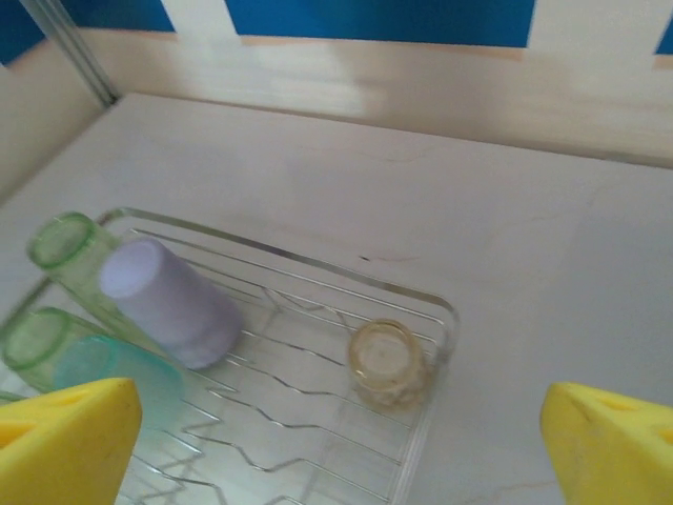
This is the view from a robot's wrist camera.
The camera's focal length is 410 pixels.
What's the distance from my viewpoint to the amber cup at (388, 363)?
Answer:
About 31.1 cm from the camera.
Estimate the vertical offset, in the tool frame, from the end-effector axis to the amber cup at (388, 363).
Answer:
It's 14.2 cm down.
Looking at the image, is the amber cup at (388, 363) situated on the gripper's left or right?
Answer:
Right, no doubt.
